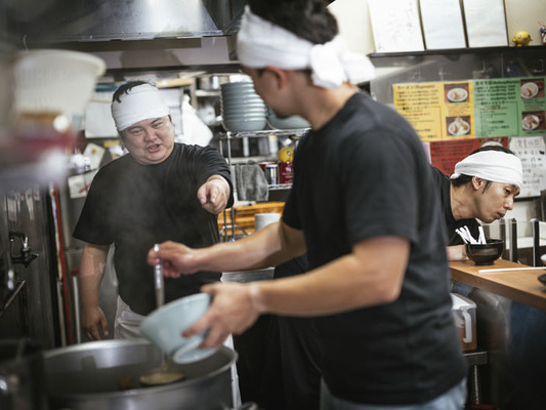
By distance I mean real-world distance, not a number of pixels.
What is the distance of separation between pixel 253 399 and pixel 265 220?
1.13 m

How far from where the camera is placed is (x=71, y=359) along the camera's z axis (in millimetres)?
1510

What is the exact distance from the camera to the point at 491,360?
2.89 m

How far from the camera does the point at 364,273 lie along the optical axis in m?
1.22

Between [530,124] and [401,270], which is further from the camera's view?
[530,124]

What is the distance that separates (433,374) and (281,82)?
80 centimetres

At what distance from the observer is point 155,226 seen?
9.10ft

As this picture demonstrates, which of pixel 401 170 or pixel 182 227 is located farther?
pixel 182 227

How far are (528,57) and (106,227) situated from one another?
4.02 metres

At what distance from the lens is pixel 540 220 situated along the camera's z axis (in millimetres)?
5096

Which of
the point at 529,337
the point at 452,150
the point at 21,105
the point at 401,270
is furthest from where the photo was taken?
the point at 452,150

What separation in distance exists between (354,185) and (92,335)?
1.81 meters

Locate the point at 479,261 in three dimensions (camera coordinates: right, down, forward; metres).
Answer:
(1.07, 0.29, 3.07)

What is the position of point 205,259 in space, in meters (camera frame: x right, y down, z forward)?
(-0.19, 0.16, 1.73)

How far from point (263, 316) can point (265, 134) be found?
4.79ft

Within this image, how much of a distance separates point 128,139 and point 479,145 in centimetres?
343

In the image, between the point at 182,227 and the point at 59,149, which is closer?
the point at 59,149

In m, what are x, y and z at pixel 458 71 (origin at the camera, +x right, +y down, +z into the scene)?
(1.57, -1.13, 5.05)

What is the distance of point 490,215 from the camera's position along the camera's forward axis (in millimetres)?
3212

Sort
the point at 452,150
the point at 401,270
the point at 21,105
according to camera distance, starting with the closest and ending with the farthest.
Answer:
the point at 21,105 < the point at 401,270 < the point at 452,150

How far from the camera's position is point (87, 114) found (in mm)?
5127

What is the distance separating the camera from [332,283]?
122cm

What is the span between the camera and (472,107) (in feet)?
16.8
